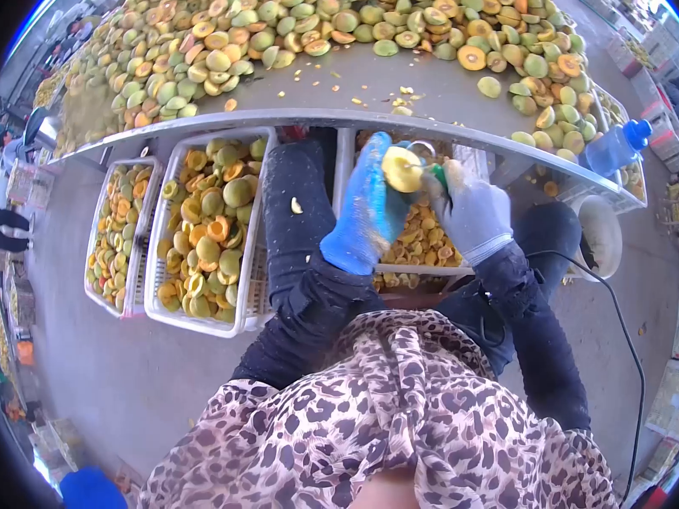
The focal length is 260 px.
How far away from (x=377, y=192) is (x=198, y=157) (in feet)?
2.02

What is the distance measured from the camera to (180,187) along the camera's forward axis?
0.64 m

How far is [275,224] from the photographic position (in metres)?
0.43

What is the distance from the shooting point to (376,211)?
25.4cm

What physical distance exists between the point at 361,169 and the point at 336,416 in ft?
0.73

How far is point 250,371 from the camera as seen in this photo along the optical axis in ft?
0.88

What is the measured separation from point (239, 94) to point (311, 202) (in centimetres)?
34.5

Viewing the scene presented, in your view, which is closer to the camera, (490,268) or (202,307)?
(490,268)

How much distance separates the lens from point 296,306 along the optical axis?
271 mm

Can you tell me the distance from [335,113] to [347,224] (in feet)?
0.80

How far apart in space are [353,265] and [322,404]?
13.8 centimetres

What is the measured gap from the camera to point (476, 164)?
0.52 m

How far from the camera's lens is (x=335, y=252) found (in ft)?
0.85

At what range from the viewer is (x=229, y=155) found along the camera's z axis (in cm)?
58.9

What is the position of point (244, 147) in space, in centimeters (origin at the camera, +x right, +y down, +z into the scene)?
(-25.7, -28.4, 62.3)

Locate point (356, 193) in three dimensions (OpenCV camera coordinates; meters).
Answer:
(0.016, -0.059, 0.248)

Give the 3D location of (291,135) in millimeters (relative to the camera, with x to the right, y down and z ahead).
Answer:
(-161, -389, 783)

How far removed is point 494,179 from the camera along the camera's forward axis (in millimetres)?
553

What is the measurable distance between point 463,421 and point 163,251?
2.463 ft
